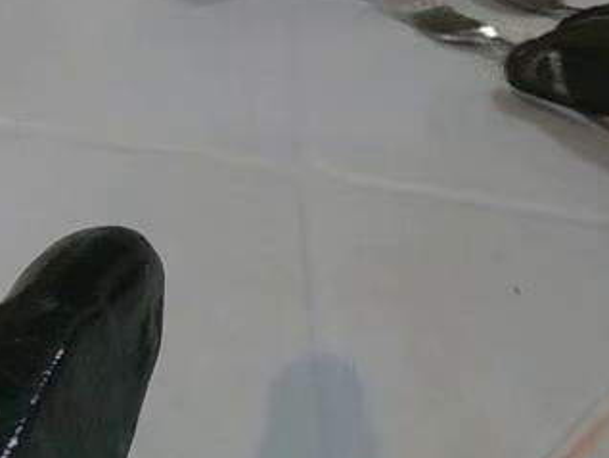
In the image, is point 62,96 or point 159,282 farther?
point 62,96

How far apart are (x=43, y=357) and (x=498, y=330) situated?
12.5 cm

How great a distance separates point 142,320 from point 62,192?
0.11 meters

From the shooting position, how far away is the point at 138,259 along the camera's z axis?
95mm

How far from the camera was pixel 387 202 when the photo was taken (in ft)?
0.67

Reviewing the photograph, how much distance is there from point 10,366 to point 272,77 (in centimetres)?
18.8

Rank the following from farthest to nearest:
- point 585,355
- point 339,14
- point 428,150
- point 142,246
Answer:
point 339,14 → point 428,150 → point 585,355 → point 142,246

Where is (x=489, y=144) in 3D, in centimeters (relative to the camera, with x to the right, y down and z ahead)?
(5.5, -2.5, 22.8)

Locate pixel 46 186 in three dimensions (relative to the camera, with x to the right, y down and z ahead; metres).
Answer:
(-0.064, -0.011, 0.198)

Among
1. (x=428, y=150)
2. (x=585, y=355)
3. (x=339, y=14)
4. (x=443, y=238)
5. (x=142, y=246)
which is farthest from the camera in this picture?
(x=339, y=14)

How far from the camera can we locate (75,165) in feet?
0.67

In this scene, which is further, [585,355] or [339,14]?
[339,14]

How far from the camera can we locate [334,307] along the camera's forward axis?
175 millimetres

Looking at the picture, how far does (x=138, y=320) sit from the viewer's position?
93 mm

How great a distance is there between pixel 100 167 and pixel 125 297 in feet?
0.41

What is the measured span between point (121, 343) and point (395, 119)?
0.16 m

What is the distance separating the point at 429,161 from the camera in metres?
0.22

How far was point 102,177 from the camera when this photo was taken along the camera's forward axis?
0.20 metres

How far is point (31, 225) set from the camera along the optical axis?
18.7 centimetres

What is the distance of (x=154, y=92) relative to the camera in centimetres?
23.4

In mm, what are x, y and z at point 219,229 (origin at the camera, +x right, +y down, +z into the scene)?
(-21, 0, 192)

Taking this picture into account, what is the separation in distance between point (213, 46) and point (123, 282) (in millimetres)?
181
